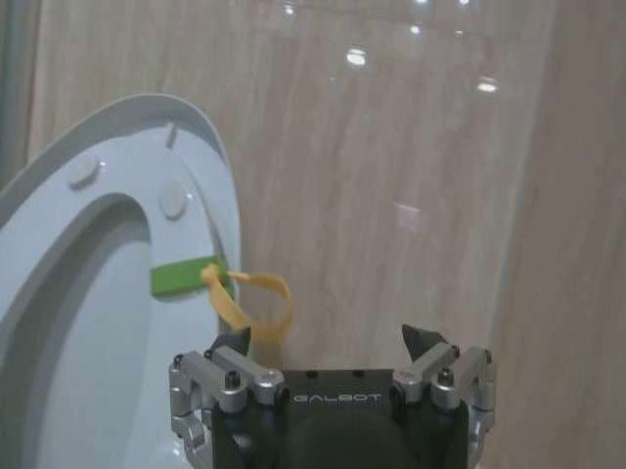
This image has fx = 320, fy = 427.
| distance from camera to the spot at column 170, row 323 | 30.8 cm |
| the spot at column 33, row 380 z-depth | 38.2 cm |
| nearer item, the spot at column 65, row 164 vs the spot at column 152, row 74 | The spot at column 65, row 164 |
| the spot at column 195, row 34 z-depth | 66.4 cm |
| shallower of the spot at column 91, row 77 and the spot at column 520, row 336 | The spot at column 520, row 336 |
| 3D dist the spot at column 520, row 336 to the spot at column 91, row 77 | 94.4 cm |
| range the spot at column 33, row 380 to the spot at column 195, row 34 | 54.2 cm |
